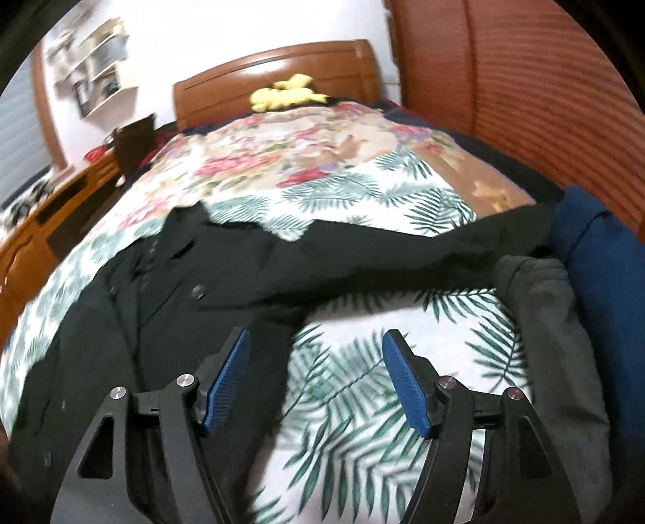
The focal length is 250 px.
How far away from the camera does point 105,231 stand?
1.953 ft

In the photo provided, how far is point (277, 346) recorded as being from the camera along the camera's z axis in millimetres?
230

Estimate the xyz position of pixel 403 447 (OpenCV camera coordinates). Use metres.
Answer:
(0.066, 0.135, 0.141)

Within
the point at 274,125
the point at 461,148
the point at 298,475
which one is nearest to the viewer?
the point at 298,475

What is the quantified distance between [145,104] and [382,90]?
6.281 ft

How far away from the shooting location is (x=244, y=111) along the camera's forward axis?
1400mm

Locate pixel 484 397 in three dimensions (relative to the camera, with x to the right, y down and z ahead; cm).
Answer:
(6.0, 4.6, 6.4)

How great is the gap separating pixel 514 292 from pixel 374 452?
0.17 meters

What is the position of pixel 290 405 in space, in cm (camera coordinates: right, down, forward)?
(-2.2, 12.2, 19.4)

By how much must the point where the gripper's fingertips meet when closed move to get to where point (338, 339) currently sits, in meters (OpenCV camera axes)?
(0.021, 0.034, 0.103)

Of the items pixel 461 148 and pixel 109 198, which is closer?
pixel 461 148

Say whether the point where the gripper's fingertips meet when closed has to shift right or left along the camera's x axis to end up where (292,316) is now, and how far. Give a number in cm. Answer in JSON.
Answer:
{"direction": "left", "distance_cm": 2.4}

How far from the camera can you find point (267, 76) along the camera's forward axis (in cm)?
129.2

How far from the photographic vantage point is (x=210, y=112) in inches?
55.22

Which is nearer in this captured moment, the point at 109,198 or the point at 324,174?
the point at 324,174

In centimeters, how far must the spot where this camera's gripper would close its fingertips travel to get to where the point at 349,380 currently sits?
9.8

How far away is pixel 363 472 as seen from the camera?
5.31 inches

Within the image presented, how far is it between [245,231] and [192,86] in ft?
5.84

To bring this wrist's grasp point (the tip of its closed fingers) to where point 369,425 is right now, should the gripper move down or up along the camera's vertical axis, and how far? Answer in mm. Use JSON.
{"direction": "down", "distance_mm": 88}

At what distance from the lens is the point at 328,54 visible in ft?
3.98

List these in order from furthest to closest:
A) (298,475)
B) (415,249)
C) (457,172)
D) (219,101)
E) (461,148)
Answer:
(219,101), (461,148), (457,172), (415,249), (298,475)

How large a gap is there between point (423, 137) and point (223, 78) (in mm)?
1586

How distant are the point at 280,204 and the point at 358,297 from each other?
28.1 cm

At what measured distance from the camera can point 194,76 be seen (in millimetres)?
1270

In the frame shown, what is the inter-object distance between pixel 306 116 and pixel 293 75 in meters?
0.48

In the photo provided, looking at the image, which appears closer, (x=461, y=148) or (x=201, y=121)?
(x=461, y=148)

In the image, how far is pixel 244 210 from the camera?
18.95 inches
